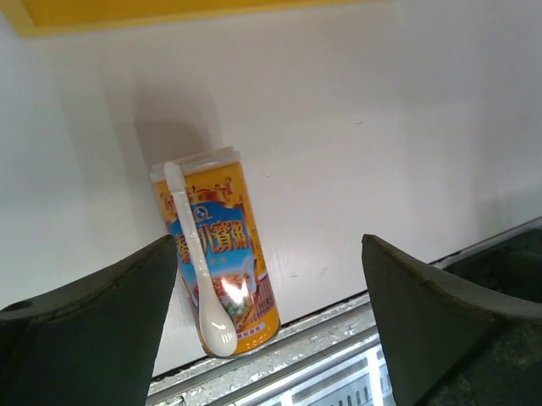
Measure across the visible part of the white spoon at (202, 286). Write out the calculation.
True size ~ 13.0 cm
Opposite edges: (164, 170), (226, 356)
Size in the image = sqrt((226 - 164)**2 + (356 - 170)**2) = 196 px
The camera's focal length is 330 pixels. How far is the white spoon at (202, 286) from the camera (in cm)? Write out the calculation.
Depth = focal length * true size / size in the image = 330 * 13.0 / 196 = 21.9 cm
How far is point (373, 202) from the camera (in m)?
0.354
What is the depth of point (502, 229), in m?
0.451
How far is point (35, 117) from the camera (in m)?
0.226
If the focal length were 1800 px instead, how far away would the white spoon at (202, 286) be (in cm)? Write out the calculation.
Depth = focal length * true size / size in the image = 1800 * 13.0 / 196 = 119.4 cm
